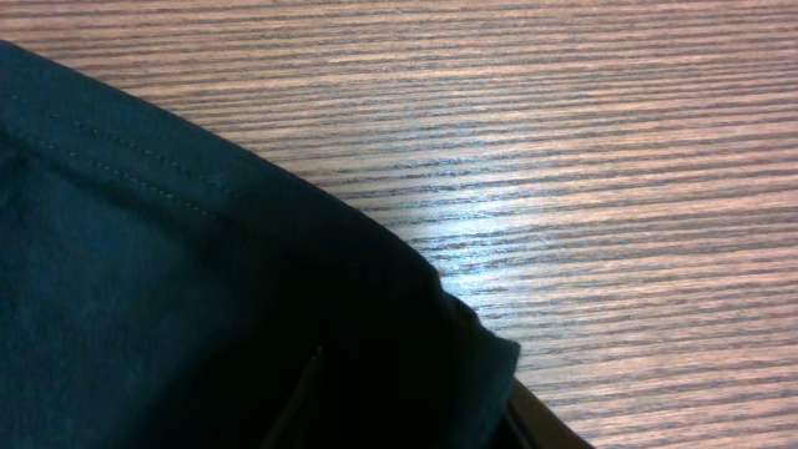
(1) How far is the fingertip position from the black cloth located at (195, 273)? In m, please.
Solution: 0.055 m.
